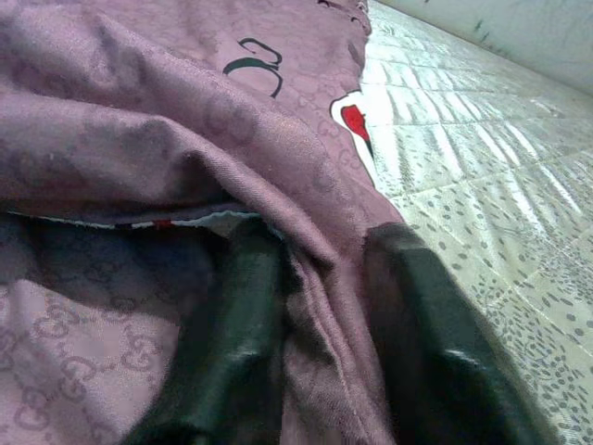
Input: Which is nearer to the camera, would you say: point (551, 222) or point (201, 103)?
Output: point (201, 103)
Input: Report the point-to-point distance between point (377, 312) and point (262, 271). Use millimeters.
Output: ~27 mm
Input: Compared with point (293, 240), is point (548, 298) farther from the camera? Answer yes or no.
Output: yes
Input: Could you estimate how far point (262, 271) is from the camera? Use millimeters.
Output: ~70 mm
